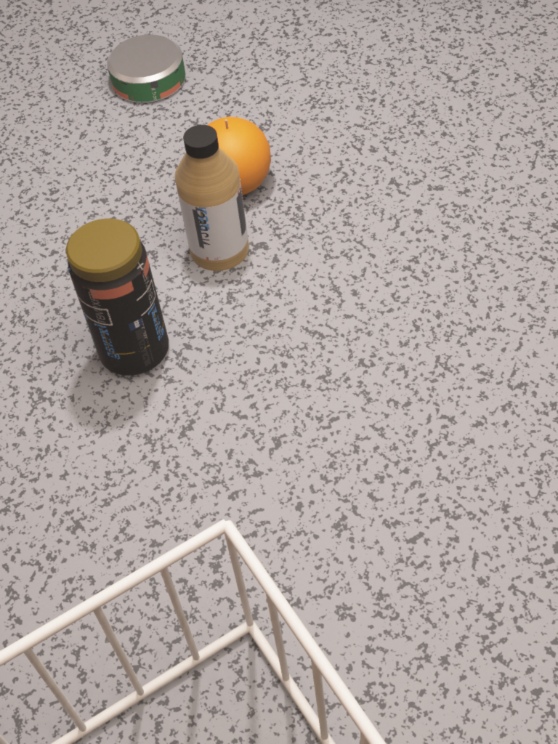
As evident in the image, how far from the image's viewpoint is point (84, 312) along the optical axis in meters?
0.879

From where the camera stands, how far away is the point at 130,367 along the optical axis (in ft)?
3.018

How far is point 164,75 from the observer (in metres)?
1.140

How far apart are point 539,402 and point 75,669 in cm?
43.8

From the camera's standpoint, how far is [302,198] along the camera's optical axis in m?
1.056

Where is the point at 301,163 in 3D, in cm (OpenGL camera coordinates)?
(2.3, 21.9, -108.7)

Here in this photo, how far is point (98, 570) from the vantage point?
2.703 feet

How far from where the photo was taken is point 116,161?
1109mm

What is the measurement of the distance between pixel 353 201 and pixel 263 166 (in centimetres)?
9.8

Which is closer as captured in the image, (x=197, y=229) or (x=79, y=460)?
(x=79, y=460)

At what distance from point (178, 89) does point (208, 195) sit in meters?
0.296

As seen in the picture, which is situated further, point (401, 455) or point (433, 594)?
point (401, 455)

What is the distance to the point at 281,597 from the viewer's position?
61.8cm

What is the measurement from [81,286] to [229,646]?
308mm

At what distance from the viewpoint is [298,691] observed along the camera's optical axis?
746mm

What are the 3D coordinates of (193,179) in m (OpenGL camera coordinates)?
(-0.076, 0.172, -0.921)

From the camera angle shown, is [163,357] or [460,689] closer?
[460,689]
